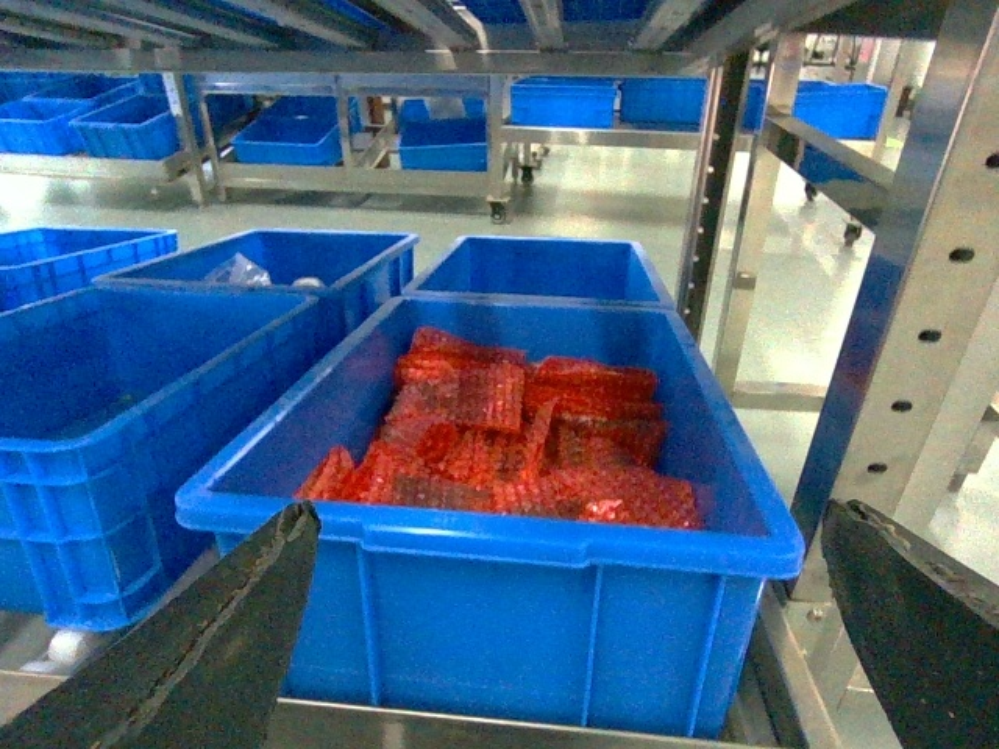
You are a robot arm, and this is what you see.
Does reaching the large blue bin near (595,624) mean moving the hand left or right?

Right

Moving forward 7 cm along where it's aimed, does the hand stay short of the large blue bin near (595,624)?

Yep

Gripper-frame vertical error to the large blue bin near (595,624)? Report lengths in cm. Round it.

Down by 22 cm

